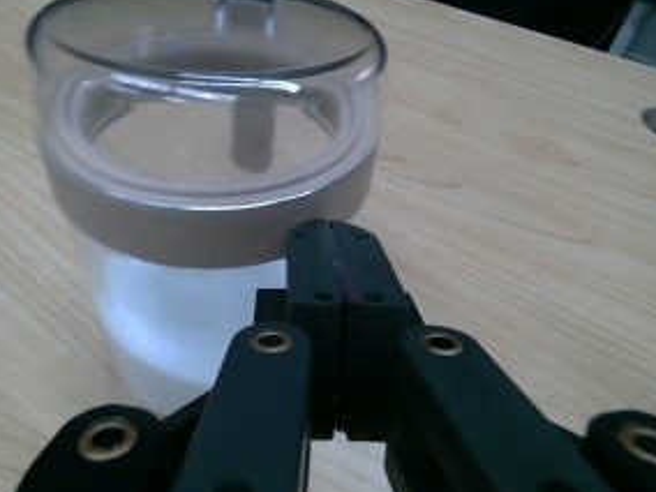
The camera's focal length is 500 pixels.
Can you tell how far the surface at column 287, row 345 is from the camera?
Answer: 72 mm
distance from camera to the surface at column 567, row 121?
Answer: 318 mm
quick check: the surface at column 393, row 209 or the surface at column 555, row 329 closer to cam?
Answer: the surface at column 555, row 329
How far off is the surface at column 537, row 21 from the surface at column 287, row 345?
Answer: 1615 mm
